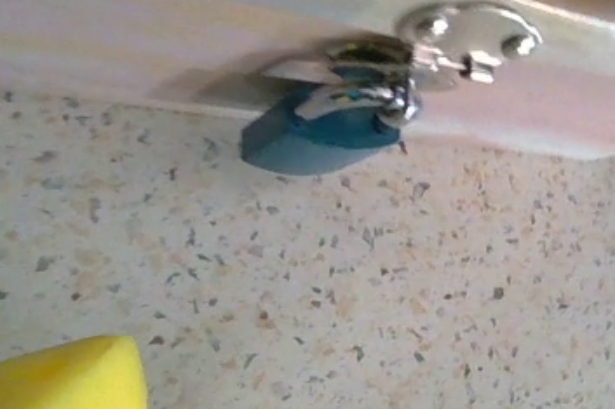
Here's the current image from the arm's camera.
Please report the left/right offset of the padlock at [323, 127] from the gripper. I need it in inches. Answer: 0.6in to the left to line up with the padlock at [323, 127].
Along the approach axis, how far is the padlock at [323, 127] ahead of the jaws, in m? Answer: About 0.047m.
